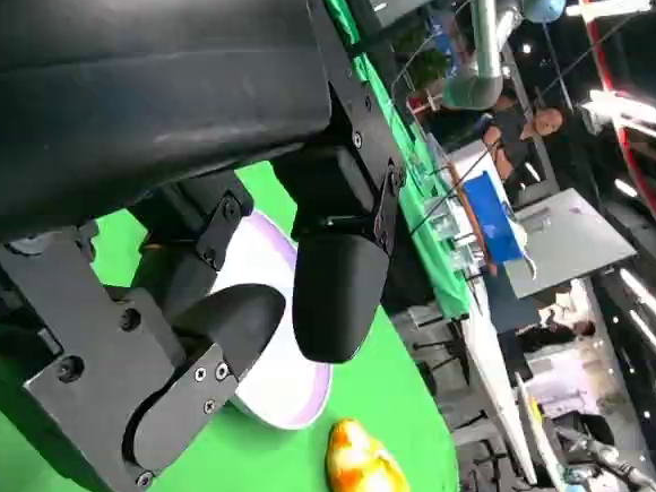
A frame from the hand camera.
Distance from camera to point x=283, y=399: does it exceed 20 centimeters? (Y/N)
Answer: Y
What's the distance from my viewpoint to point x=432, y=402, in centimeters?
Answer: Roughly 82.1 centimeters
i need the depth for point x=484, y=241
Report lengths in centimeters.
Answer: Roughly 107.8 centimeters
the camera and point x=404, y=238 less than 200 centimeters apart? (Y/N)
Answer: Y
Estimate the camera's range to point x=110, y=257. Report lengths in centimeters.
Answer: Roughly 28.0 centimeters
